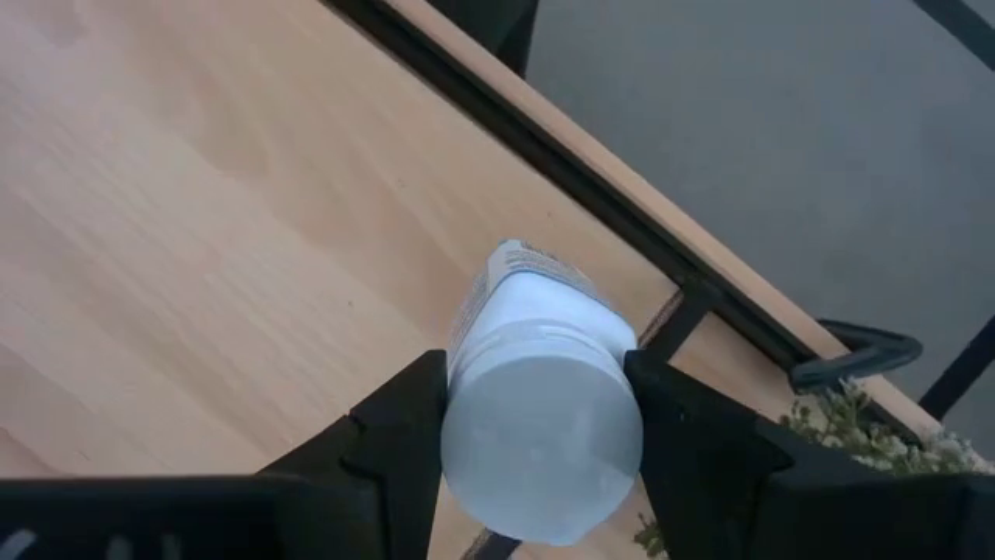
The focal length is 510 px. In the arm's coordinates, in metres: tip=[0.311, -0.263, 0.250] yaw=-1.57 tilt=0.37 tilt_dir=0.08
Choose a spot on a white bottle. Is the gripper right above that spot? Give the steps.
White bottle: pixel (541, 408)
Where the gripper would land: (541, 368)
Gap right in the image: about -0.001 m
Gap up in the image: about -0.003 m
Image right, in the arm's axes = (cos(yaw), sin(yaw)) = (cos(-1.57), sin(-1.57)) = (0.001, -1.000)
Image up, in the arm's axes = (-sin(yaw), cos(yaw)) = (1.000, 0.001)
Move = gap right * image right + gap up * image up = -0.001 * (0.001, -1.000) + (-0.003) * (1.000, 0.001) = (-0.003, 0.001) m
Goal = tip + move = (0.311, -0.263) + (-0.003, 0.001) = (0.308, -0.262) m
Distance to move = sqrt((-0.003)^2 + 0.001^2) = 0.003 m
Lined up (within 0.02 m)? 0.003 < 0.02, so yes
